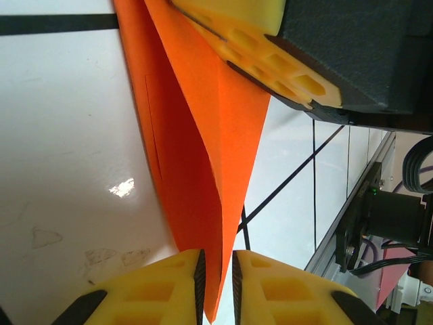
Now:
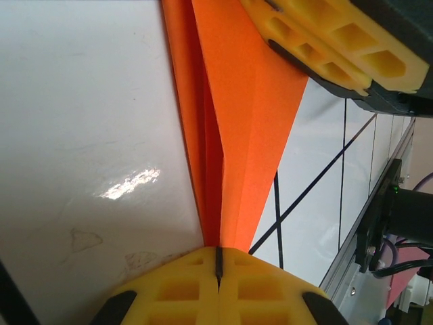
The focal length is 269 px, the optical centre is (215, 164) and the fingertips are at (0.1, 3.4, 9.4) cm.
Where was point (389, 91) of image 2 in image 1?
[323, 105]
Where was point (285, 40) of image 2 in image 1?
[239, 62]
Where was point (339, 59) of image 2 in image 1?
[282, 79]
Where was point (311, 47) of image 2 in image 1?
[259, 69]
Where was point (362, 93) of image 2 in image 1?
[307, 106]
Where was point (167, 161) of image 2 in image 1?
[126, 167]
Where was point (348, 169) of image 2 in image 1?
[323, 171]
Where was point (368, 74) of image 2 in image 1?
[305, 92]
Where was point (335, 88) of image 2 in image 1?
[288, 101]
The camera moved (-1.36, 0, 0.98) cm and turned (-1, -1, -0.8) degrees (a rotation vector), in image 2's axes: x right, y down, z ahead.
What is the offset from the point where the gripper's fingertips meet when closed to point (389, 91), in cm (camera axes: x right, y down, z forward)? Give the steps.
Match in image 1: (323, 105)
Lens distortion: small
Corrected for the turn = (323, 105) rotated by (1, 1, 0.8) degrees = (330, 101)
Parallax in x = 330 - 389 = -59 px
Pixels from centre = 330 - 215 = 115 px
Depth = (focal length * move right - pixels from centre * move ahead) / parallax = (269 * (-1.36) - 115 * 0.98) / (-59) = (-365.84 - 112.7) / (-59) = -478.54 / (-59) = 8.1 cm
Right of the camera = (x - centre x) * depth / focal length = (389 - 215) * 8.1 / 269 = 5.2 cm
Down from the camera = (y - centre y) * depth / focal length = (91 - 164) * 8.1 / 269 = -2.2 cm
Offset = (right, down, depth) - fingertips = (5.2, -2.2, 8.1) - (0.1, 3.4, 9.4) = (5.1, -5.6, -1.3) cm
Between the fingers? no
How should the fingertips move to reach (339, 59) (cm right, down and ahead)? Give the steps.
Match in image 1: (282, 79)
Lens distortion: small
Corrected for the turn = (282, 79) rotated by (1, 1, 0.8) degrees = (289, 74)
Parallax in x = 289 - 339 = -50 px
Pixels from centre = 289 - 215 = 74 px
Depth = (focal length * move right - pixels from centre * move ahead) / parallax = (269 * (-1.36) - 74 * 0.98) / (-50) = (-365.84 - 72.52) / (-50) = -438.36 / (-50) = 8.8 cm
Right of the camera = (x - centre x) * depth / focal length = (339 - 215) * 8.8 / 269 = 4.1 cm
Down from the camera = (y - centre y) * depth / focal length = (59 - 164) * 8.8 / 269 = -3.4 cm
Offset = (right, down, depth) - fingertips = (4.1, -3.4, 8.8) - (0.1, 3.4, 9.4) = (4.0, -6.8, -0.6) cm
Between the fingers? no
